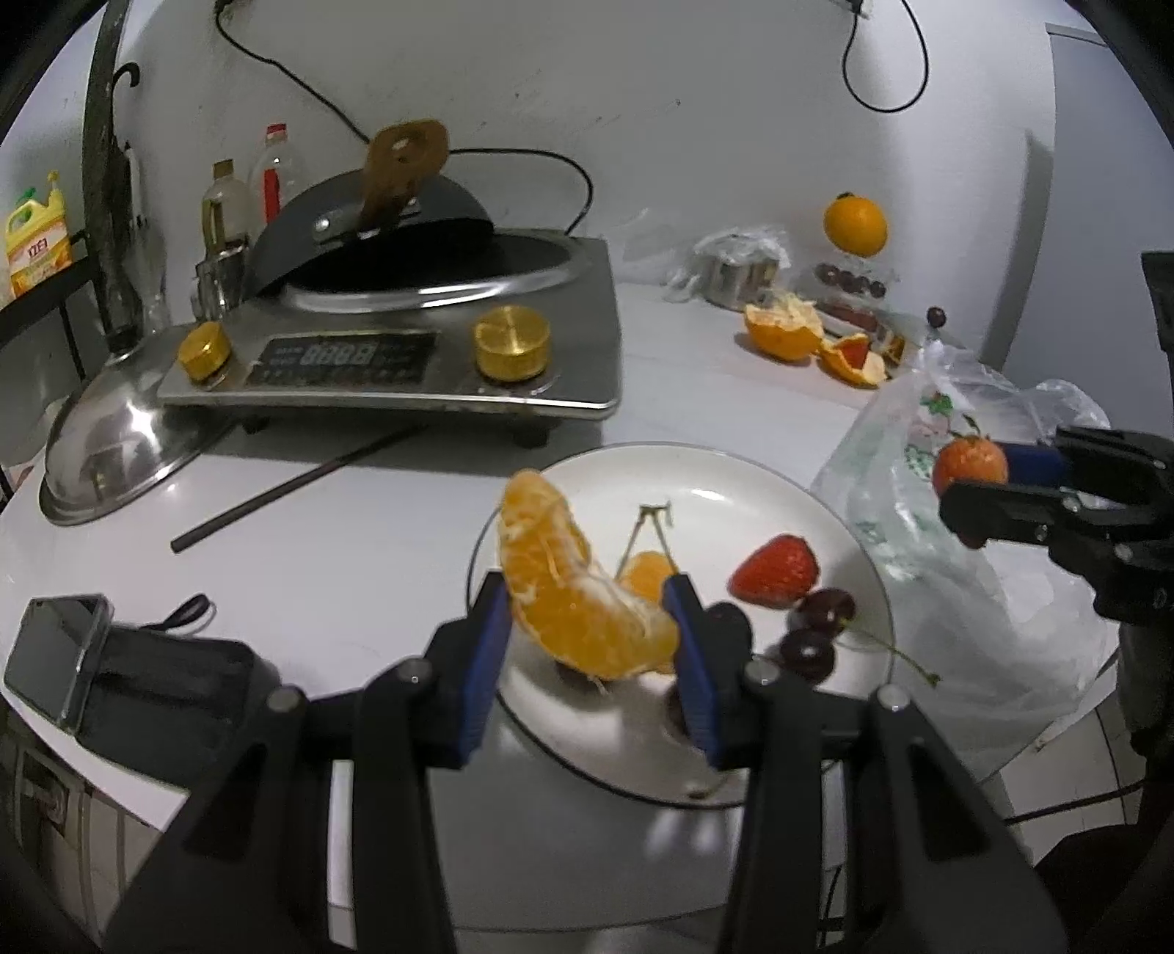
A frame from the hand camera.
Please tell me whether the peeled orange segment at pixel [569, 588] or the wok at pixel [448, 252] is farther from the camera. The wok, by depth.
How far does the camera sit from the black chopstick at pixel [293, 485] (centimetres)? Estimated at 23.9 centimetres.
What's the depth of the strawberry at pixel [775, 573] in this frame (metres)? Depth: 0.181 metres.
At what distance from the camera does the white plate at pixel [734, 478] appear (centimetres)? 23.6 centimetres.
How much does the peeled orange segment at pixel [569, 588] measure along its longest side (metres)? It measures roughly 0.054 metres.
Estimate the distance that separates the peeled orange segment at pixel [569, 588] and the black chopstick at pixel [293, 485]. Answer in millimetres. They're about 223 millimetres apart.
